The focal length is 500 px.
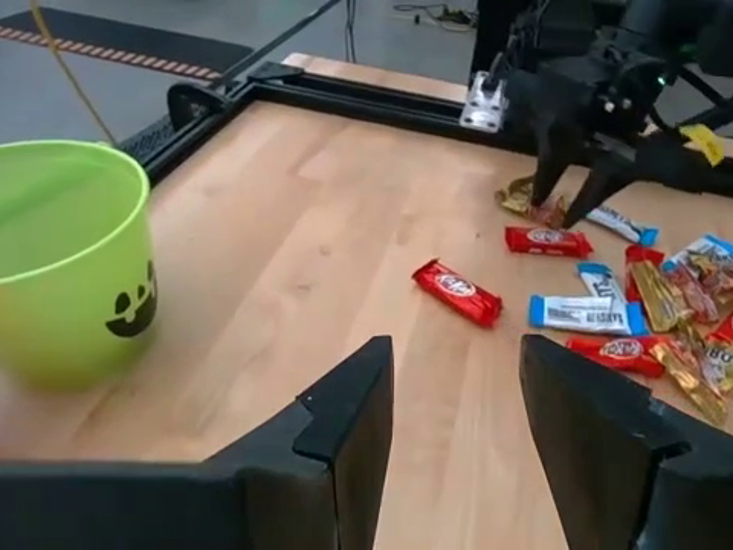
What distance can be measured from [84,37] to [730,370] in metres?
3.614

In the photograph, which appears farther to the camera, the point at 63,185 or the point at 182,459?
the point at 63,185

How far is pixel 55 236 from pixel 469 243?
1.143 feet

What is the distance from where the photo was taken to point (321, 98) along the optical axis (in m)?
0.671

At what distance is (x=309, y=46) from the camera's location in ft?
10.350

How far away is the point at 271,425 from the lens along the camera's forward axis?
68mm

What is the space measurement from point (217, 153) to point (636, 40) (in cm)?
44.1

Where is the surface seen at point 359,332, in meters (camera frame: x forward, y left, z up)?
(0.398, 0.004, -0.046)

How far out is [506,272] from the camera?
0.456m

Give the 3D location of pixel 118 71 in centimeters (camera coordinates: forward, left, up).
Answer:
(274.2, 130.8, 108.2)

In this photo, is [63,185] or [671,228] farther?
[671,228]

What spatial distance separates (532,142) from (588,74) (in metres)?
0.270

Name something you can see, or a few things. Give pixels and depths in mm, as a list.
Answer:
- green bucket (31, 251): 385 mm

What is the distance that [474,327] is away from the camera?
1.328 ft

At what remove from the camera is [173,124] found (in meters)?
0.645

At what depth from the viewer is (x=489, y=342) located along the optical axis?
39.4cm

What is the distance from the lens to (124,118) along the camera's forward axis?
237.4 centimetres
